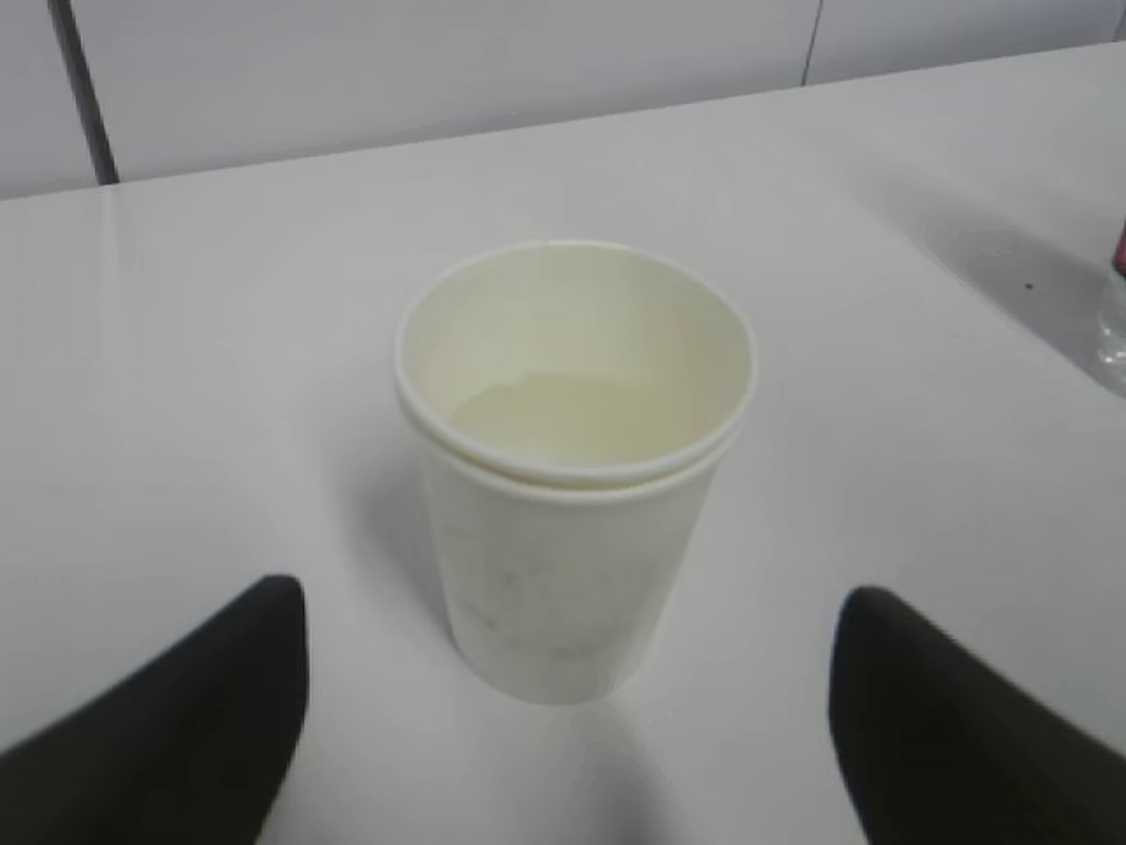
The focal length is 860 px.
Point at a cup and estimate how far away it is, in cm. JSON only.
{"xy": [576, 377], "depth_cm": 20.2}
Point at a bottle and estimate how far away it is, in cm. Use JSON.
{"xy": [1112, 312], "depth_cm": 33.8}
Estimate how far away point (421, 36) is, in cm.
41.5
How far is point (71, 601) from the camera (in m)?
0.210
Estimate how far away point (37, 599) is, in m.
0.210
